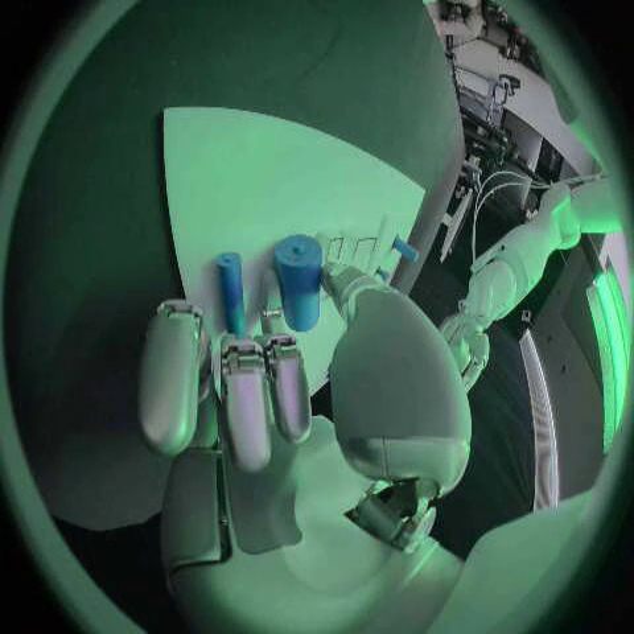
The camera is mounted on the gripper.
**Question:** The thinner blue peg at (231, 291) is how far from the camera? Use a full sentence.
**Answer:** The z-distance from the camera to the thinner blue peg at (231, 291) is 9.7 centimeters.

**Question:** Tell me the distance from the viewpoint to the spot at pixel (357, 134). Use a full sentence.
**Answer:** Along the camera's viewing axis, the spot at pixel (357, 134) is 11.6 centimeters out.

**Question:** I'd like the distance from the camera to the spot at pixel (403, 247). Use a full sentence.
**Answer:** Seen from the camera, the spot at pixel (403, 247) lies at a depth of 24.8 centimeters.

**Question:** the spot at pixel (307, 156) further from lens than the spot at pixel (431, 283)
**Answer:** no

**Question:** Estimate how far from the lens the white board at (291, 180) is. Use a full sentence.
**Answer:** The distance from the camera to the white board at (291, 180) is 10.3 centimeters.

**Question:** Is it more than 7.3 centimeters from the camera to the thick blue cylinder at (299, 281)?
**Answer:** yes

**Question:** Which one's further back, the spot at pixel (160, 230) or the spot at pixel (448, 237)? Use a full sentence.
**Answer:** Of the spot at pixel (160, 230) and the spot at pixel (448, 237), the camera is farther from the spot at pixel (448, 237).

